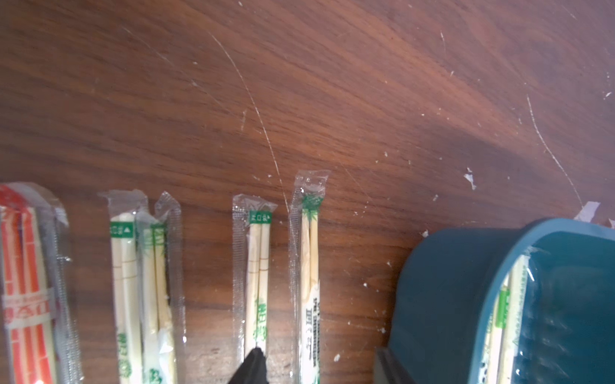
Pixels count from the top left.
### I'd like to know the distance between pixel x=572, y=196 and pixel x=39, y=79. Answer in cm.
around 37.0 centimeters

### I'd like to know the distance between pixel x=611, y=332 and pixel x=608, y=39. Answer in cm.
around 25.0 centimeters

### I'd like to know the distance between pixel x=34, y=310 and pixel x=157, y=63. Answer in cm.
around 10.2 centimeters

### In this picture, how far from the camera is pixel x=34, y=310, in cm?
around 9.6 centimeters

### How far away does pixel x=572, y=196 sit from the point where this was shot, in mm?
around 222 millimeters

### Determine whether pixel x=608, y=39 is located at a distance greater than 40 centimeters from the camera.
no

